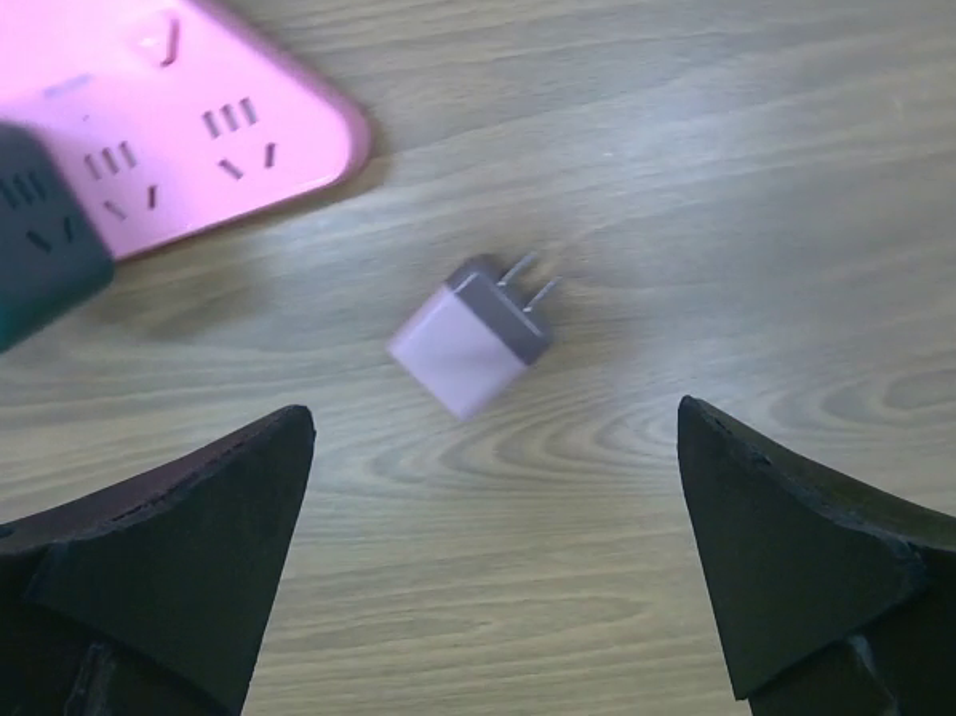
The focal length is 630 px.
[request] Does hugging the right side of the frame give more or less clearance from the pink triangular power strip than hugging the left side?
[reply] More.
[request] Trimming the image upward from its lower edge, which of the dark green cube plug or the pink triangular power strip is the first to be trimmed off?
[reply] The dark green cube plug.
